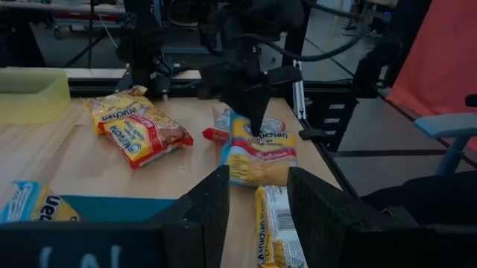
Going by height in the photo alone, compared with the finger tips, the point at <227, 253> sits lower.
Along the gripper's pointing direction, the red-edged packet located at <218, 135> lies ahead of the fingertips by 13.0 inches.
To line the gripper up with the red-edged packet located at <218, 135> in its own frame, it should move 2.1 inches left and 3.9 inches down.
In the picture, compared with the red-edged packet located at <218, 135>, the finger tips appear lower.
